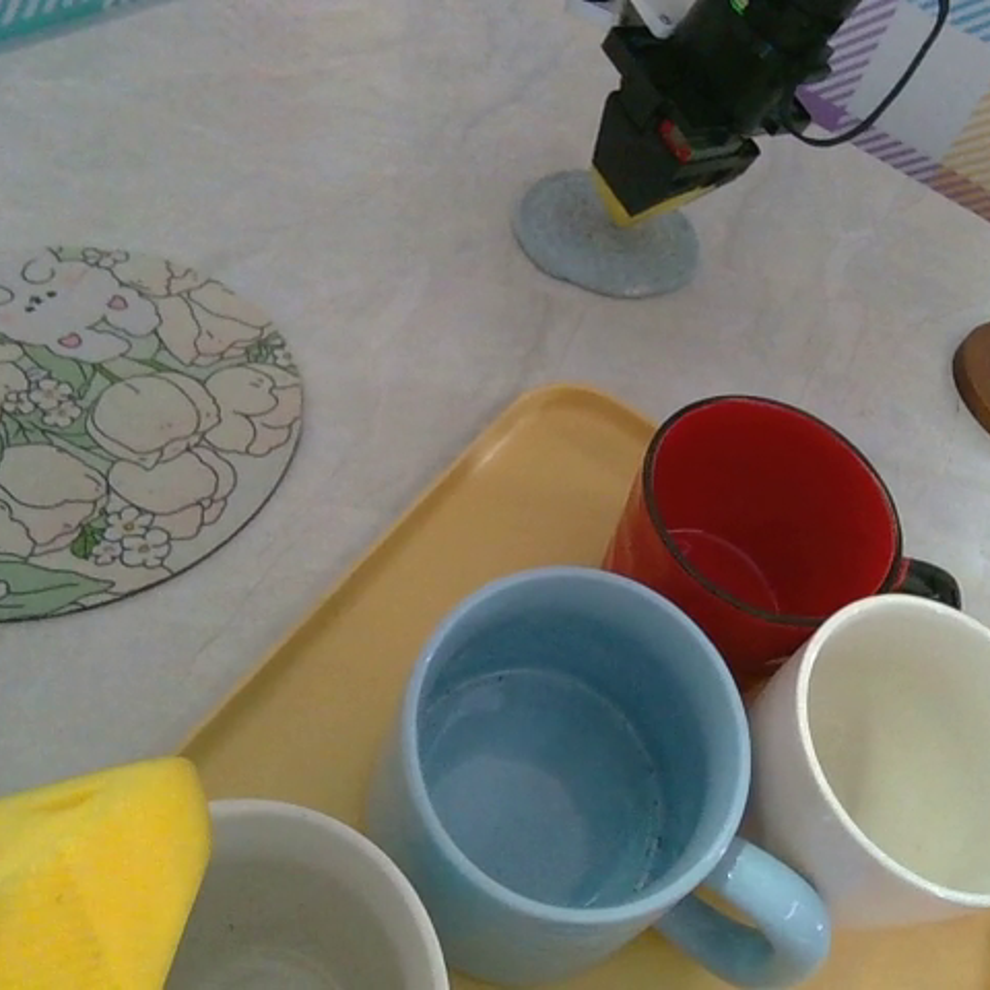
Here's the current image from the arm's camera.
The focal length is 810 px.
I want to know how far the blue cup seen at (555, 784) is from the camera.
10.7in

Which way is the blue cup seen at (555, 784), left or right of the gripper jaws?
left

